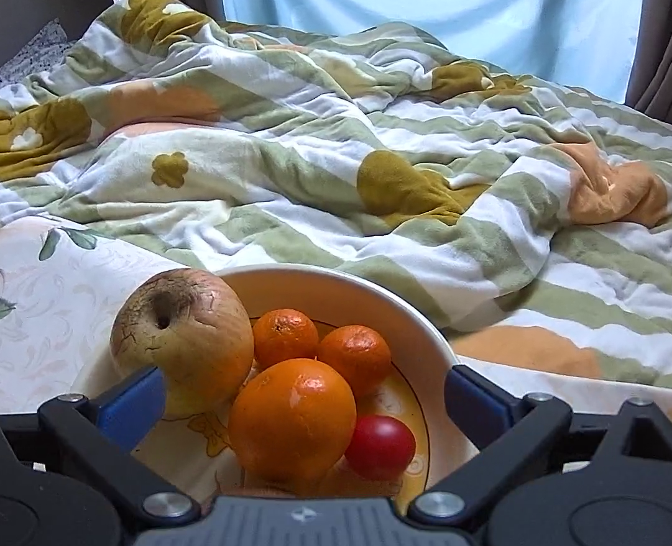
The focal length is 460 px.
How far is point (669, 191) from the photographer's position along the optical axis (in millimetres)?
628

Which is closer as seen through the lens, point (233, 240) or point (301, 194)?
point (233, 240)

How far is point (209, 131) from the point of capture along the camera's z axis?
28.00 inches

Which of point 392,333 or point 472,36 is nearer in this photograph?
point 392,333

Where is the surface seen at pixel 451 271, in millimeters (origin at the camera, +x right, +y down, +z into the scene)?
(118, -1, 466)

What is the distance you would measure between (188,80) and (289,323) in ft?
2.327

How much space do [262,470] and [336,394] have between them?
0.150ft

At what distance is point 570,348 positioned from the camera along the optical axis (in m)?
0.425

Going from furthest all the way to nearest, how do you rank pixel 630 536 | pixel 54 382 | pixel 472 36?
pixel 472 36, pixel 54 382, pixel 630 536

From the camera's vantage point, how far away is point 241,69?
787 millimetres

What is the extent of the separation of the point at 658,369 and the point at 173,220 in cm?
64.4

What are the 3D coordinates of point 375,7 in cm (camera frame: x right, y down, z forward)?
(13.3, -79.8, 123.3)

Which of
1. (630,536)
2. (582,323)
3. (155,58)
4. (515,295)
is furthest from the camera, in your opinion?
(155,58)

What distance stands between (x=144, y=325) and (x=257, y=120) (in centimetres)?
66.1

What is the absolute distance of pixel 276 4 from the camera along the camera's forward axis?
4.396ft

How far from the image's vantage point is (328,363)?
221 millimetres

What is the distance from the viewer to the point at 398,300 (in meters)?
0.243

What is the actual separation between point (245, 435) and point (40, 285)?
9.00 inches

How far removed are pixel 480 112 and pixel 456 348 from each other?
0.570 metres

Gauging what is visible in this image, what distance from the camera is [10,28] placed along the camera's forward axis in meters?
0.976

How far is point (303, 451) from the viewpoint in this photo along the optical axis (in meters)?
0.177

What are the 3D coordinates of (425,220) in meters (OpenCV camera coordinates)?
(0.107, -0.062, 0.545)
